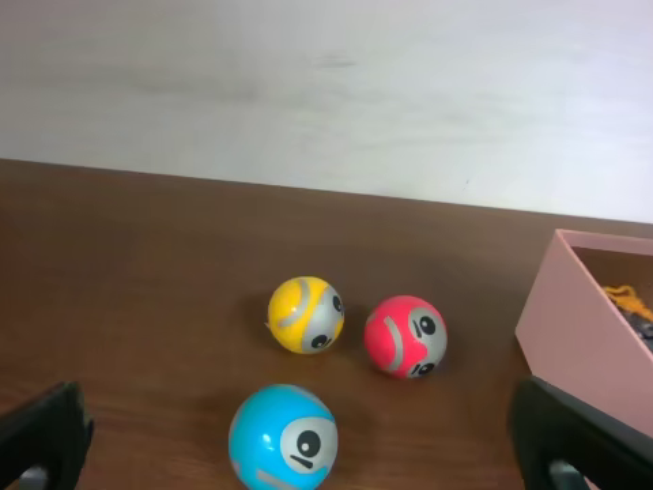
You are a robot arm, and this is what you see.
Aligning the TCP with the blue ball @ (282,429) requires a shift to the left.
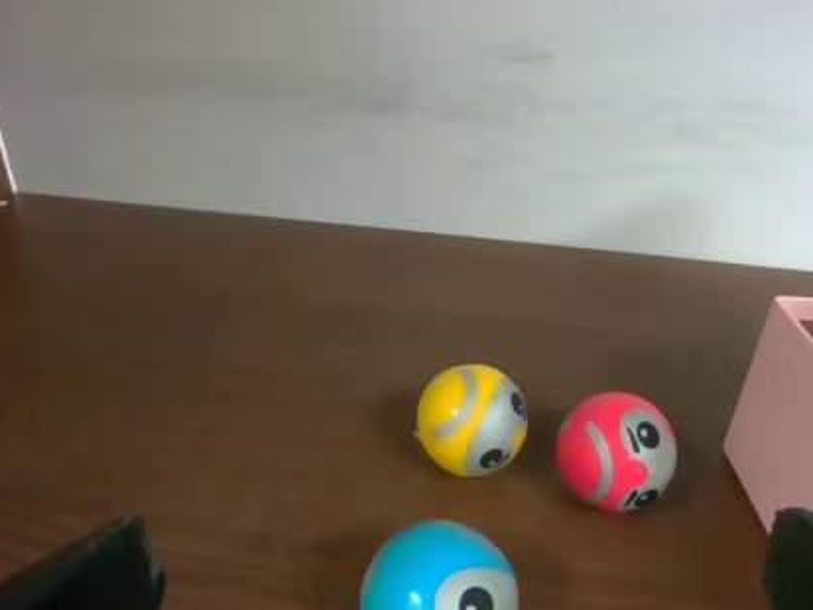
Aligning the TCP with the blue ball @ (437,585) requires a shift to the left.
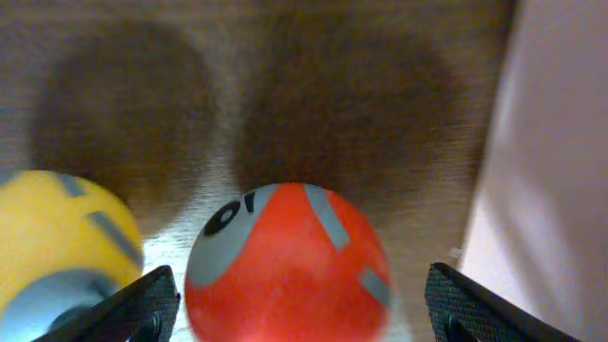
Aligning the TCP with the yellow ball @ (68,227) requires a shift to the left.
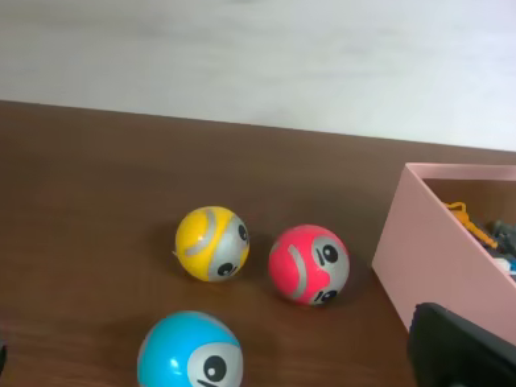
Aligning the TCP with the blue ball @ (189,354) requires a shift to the left.
